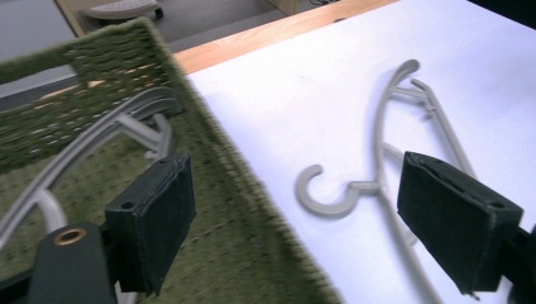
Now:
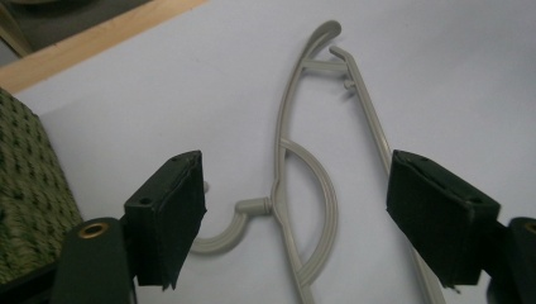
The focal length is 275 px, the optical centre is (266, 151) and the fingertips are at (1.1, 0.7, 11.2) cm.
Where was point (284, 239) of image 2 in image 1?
[389, 212]
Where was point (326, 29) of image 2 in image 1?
[408, 66]
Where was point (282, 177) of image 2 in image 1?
[383, 169]
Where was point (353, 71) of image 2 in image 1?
[432, 99]
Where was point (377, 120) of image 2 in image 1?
[456, 139]
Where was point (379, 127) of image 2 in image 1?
[459, 144]
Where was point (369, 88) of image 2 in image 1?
[446, 112]
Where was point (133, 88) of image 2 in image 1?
[252, 91]
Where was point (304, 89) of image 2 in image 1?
[390, 108]
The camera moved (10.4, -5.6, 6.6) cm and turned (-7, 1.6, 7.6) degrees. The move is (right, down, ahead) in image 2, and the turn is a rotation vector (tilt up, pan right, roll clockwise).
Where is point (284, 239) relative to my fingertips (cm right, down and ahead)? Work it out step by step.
Match in image 1: (389, 212)
Lens distortion: small
Without the rotation = (389, 212) rotated by (7, -1.6, -7.6) degrees = (383, 161)
Shift in x = 383 - 284 = 99 px
Pixels from centre = 383 - 266 = 117 px
Depth = (focal length * move right - pixels from centre * move ahead) / shift = (275 * 10.4 - 117 * 6.6) / 99 = (2860 - 772.2) / 99 = 2087.8 / 99 = 21.1 cm
Right of the camera = (x - centre x) * depth / focal length = (284 - 266) * 21.1 / 275 = 1.4 cm
Down from the camera = (y - centre y) * depth / focal length = (239 - 151) * 21.1 / 275 = 6.8 cm
Offset = (right, down, depth) - fingertips = (1.4, 6.8, 21.1) - (1.1, 0.7, 11.2) = (0.3, 6.1, 9.9) cm
If I closed now, would that point be between the fingertips? no
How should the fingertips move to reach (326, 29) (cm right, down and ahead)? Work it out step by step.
Match in image 1: (408, 66)
Lens distortion: small
Without the rotation = (408, 66) rotated by (7, -1.6, -7.6) degrees = (390, 10)
Shift in x = 390 - 326 = 64 px
Pixels from centre = 390 - 266 = 124 px
Depth = (focal length * move right - pixels from centre * move ahead) / shift = (275 * 10.4 - 124 * 6.6) / 64 = (2860 - 818.4) / 64 = 2041.6 / 64 = 31.9 cm
Right of the camera = (x - centre x) * depth / focal length = (326 - 266) * 31.9 / 275 = 7.0 cm
Down from the camera = (y - centre y) * depth / focal length = (29 - 151) * 31.9 / 275 = -14.2 cm
Offset = (right, down, depth) - fingertips = (7.0, -14.2, 31.9) - (1.1, 0.7, 11.2) = (5.9, -14.9, 20.7) cm
If I closed now, would that point be between the fingertips? no
